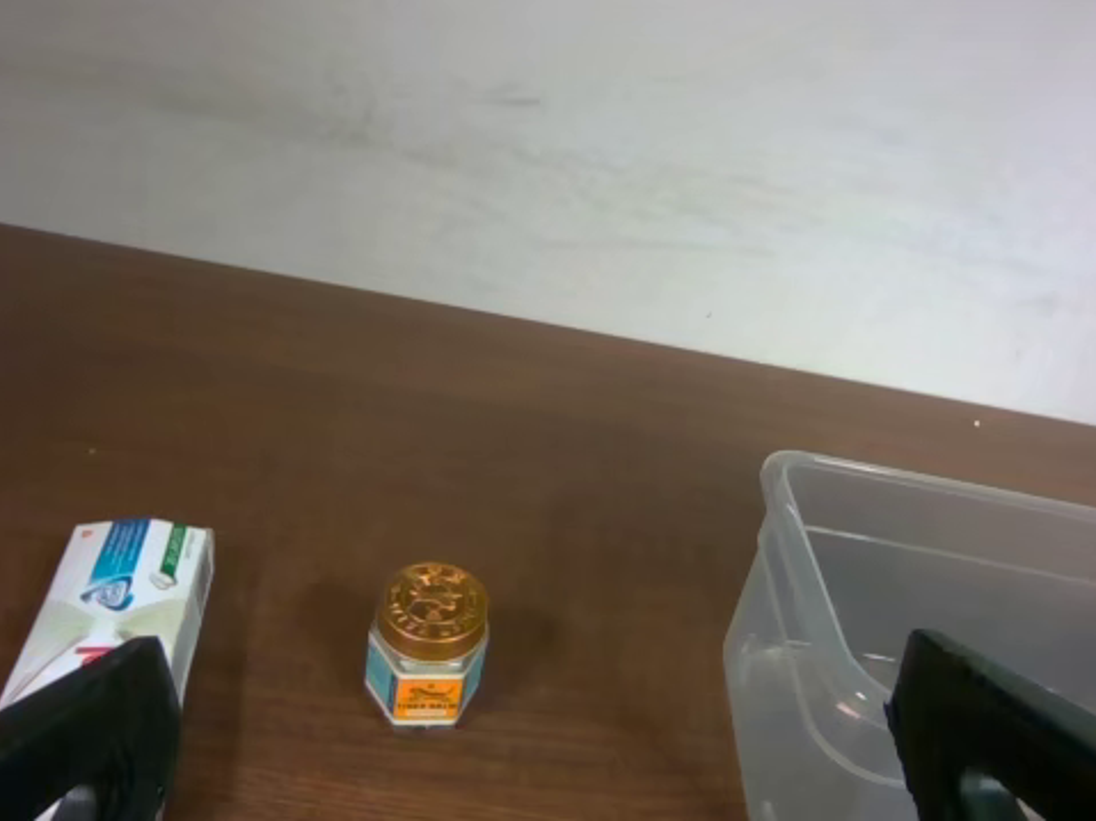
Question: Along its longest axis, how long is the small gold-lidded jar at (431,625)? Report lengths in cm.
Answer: 6.0 centimetres

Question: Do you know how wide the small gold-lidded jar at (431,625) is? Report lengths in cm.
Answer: 4.1 centimetres

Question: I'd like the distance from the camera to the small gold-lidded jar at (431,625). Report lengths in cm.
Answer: 25.5 centimetres

